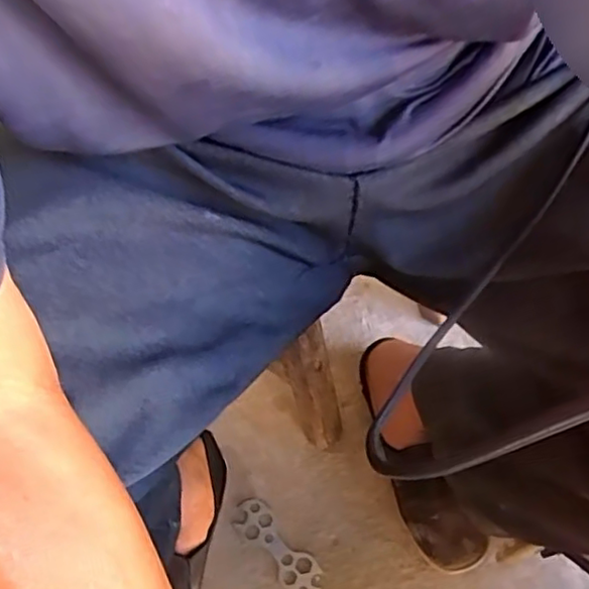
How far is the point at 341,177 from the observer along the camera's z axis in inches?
14.38

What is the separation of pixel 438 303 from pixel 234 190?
0.17 m

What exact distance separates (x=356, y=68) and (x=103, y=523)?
228mm

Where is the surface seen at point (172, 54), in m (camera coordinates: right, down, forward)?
(-0.043, -0.079, 0.248)

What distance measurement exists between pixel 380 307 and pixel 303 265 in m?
0.37

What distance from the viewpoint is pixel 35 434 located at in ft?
0.75

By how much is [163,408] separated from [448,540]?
0.39 m

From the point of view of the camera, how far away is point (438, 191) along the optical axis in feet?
1.27

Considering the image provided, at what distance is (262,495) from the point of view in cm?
67.6

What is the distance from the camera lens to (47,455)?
229 mm

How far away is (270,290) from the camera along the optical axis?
42.9 centimetres

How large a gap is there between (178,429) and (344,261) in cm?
16.5

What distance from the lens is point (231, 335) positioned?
408 mm

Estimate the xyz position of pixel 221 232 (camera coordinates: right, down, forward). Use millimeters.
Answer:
(-43, -32, 395)

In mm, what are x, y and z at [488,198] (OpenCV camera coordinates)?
(120, -54, 414)

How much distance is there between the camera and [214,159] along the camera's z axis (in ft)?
1.22

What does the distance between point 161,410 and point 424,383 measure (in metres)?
0.32

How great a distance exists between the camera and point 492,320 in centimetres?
47.5
